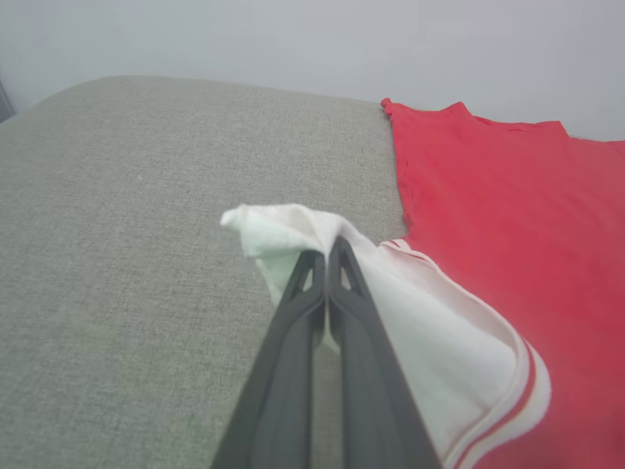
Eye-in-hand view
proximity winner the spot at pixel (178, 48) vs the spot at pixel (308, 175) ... the spot at pixel (308, 175)
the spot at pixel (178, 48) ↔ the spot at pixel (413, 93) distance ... 0.427m
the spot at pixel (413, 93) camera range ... 0.578m
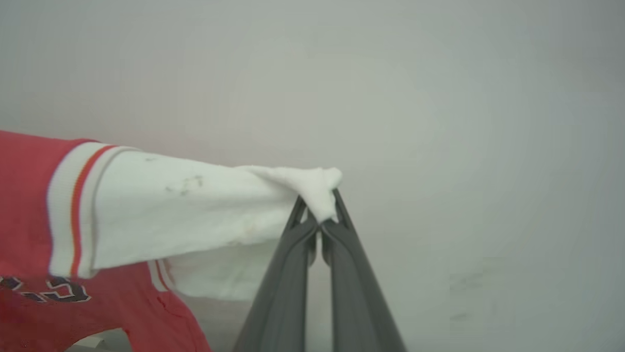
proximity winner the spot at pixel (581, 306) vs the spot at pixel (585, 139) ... the spot at pixel (585, 139)
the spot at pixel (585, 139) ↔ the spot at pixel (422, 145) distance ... 0.181m
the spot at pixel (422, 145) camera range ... 0.330m
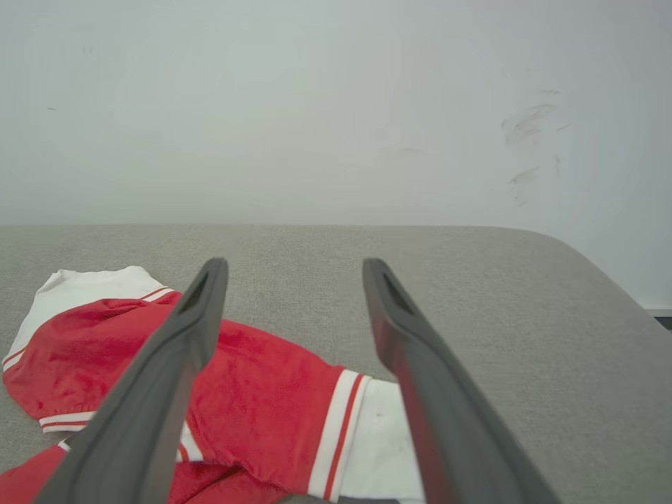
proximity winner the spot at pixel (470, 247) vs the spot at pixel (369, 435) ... the spot at pixel (369, 435)
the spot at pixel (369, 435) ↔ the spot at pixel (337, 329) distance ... 0.113m
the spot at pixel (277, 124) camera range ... 0.588m
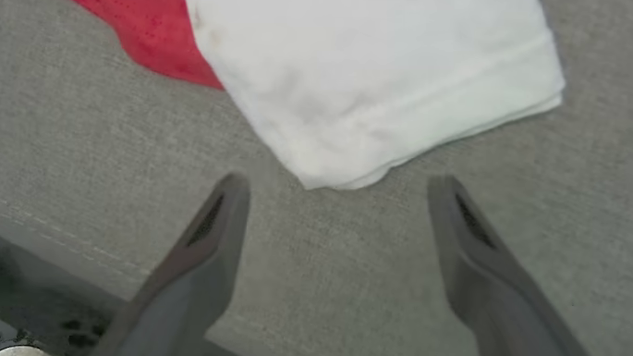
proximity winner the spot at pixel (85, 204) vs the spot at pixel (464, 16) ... the spot at pixel (464, 16)
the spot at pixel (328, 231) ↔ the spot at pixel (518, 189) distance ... 0.063m
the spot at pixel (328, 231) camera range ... 0.155m
